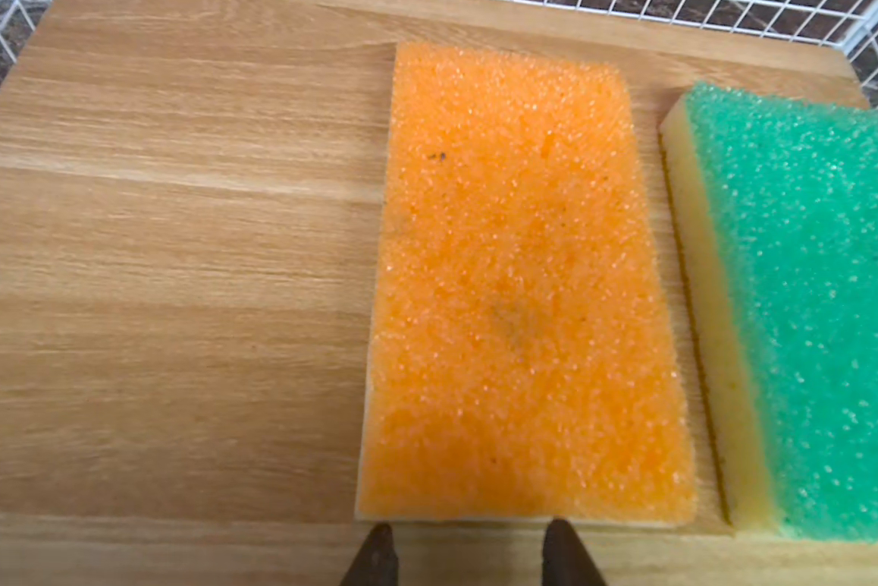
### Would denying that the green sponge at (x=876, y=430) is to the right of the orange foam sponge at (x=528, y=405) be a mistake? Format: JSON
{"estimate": "yes"}

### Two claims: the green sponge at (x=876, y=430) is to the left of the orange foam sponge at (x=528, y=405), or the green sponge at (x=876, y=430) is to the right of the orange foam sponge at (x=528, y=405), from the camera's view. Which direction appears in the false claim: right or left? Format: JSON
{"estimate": "left"}

